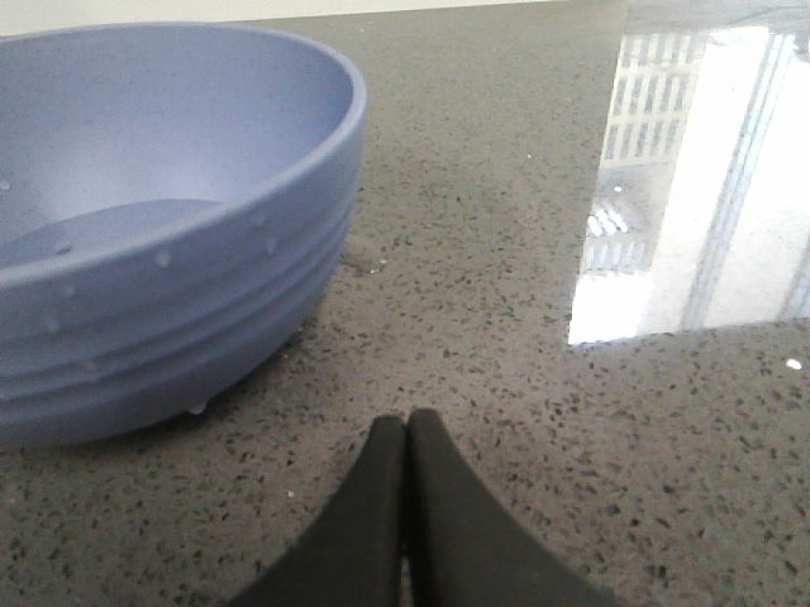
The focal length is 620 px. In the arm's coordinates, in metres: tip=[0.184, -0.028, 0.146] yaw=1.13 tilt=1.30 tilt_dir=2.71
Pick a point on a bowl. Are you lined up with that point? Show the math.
Bowl: at (181, 157)
Where the gripper would land if lowered vertically: (421, 549)
Gap right in the picture ≈ -0.079 m
Gap up in the picture ≈ 0.135 m
Picture right, in the arm's axes = (cos(yaw), sin(yaw)) = (cos(1.13), sin(1.13)) = (0.427, 0.904)
Picture up, in the arm's axes = (-sin(yaw), cos(yaw)) = (-0.904, 0.427)
Move = gap right × picture right + gap up × picture up = -0.079 × (0.427, 0.904) + 0.135 × (-0.904, 0.427) = (-0.156, -0.014) m
Target = tip + move = (0.184, -0.028) + (-0.156, -0.014) = (0.028, -0.042) m
Distance to move = √((-0.156)² + (-0.014)²) = 0.157 m
Lined up (within 0.02 m)? 0.157 ≥ 0.02, so no
